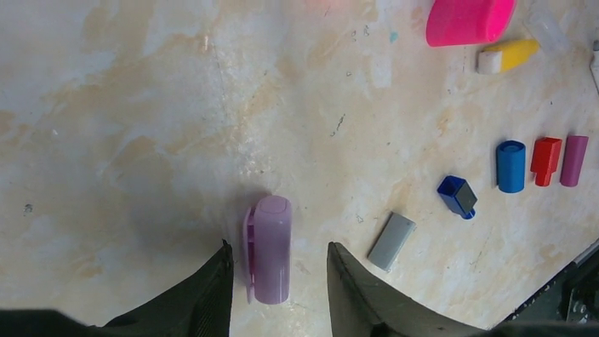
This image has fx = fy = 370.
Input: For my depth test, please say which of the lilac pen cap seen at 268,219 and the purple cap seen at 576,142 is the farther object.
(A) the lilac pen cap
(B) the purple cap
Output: B
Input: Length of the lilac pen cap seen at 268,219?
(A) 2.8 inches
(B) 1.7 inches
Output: B
